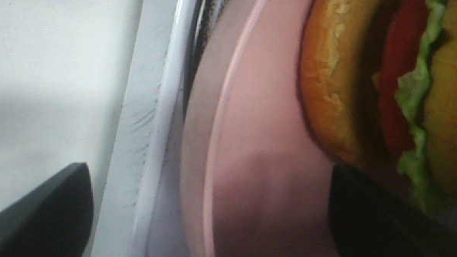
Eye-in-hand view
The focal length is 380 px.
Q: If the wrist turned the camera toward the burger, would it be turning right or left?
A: Right.
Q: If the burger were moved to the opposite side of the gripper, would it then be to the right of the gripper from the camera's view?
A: No.
